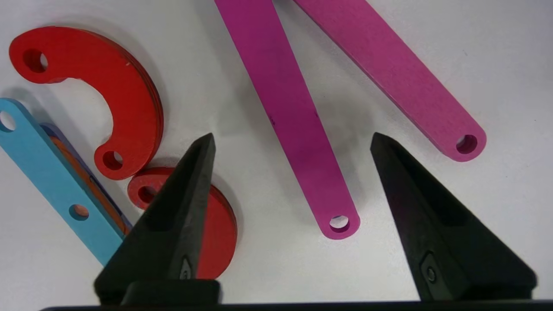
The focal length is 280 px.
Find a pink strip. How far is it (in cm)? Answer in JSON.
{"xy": [250, 17], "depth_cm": 10.7}
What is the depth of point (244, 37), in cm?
10.9
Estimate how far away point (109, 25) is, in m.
0.118
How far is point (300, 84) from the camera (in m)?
0.115
